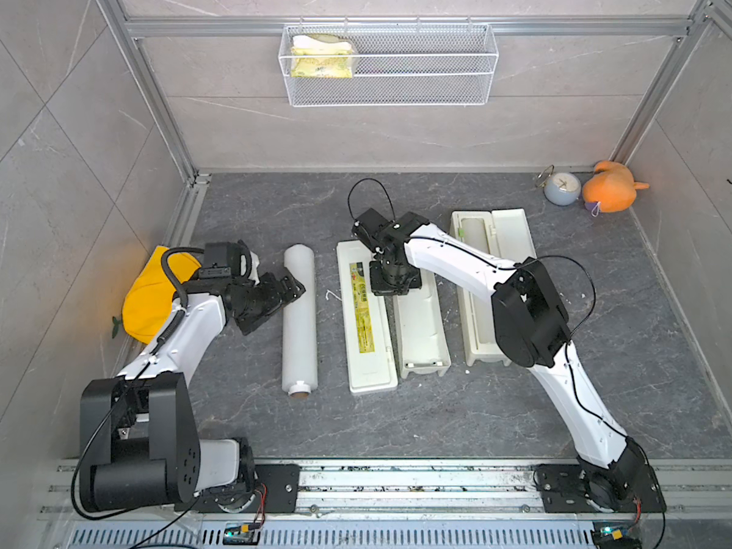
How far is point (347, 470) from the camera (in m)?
0.783
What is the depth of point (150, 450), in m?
0.424
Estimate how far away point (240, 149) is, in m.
1.210
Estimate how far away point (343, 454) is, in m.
0.792
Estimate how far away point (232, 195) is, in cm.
118.7
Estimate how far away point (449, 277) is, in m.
0.680
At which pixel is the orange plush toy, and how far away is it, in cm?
(612, 185), 109.3 cm
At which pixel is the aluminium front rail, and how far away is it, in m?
(331, 489), 0.763 m
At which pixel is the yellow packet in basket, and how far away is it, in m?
(312, 55), 0.885 m
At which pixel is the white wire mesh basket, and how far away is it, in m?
(346, 64), 0.884 m
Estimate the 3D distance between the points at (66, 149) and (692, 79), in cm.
126.5
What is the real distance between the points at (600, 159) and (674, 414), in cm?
67.2
